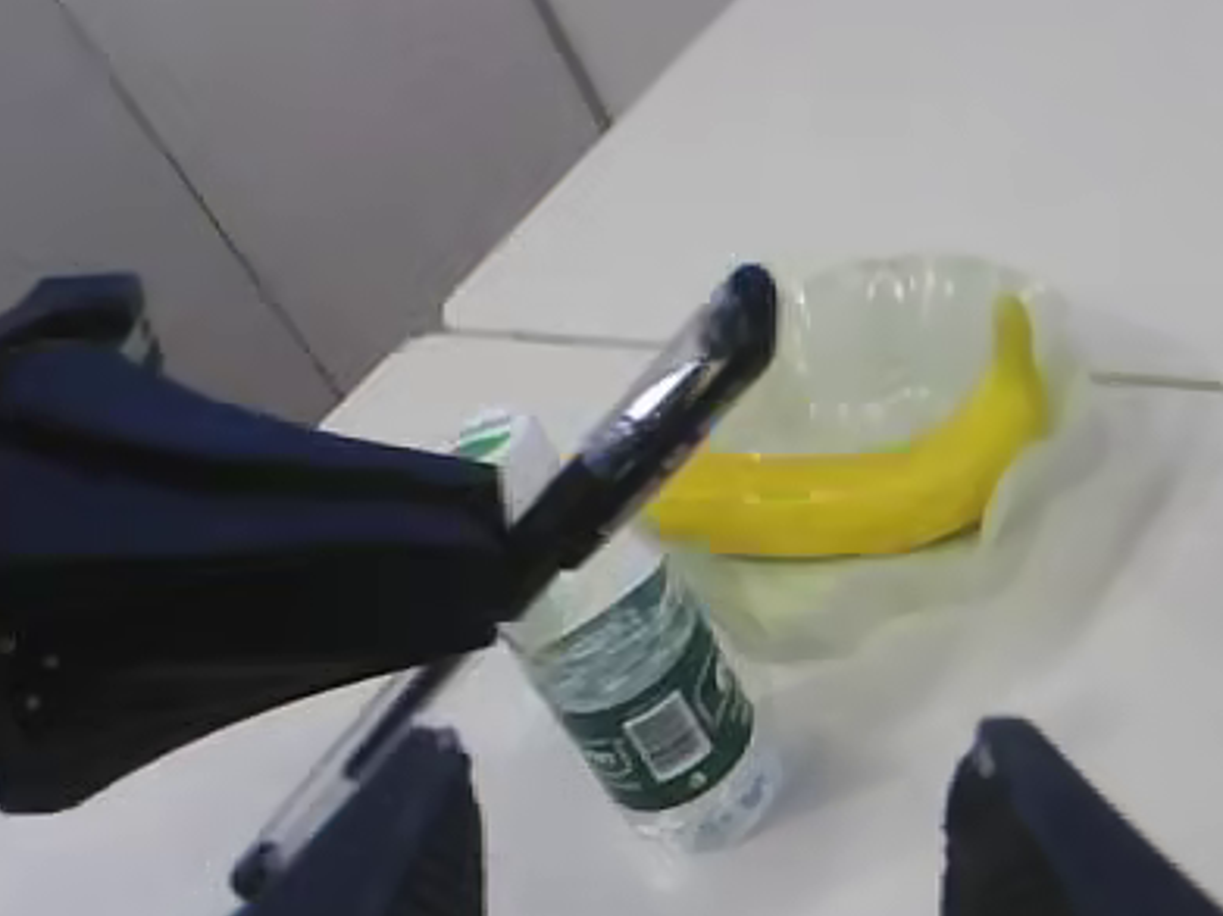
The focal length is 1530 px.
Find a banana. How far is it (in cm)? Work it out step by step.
Location: (914, 495)
Opposite edges: (718, 552), (1042, 383)
Apparent size = √((1042 − 718)² + (552 − 383)²) = 365 px
Actual size ≈ 15.2 cm
Distance from the camera = focal length × actual size ÷ apparent size = 1530 × 15.2 ÷ 365 = 63.7 cm
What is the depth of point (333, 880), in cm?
9.1
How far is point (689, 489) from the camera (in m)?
0.630
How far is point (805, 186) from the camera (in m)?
0.897
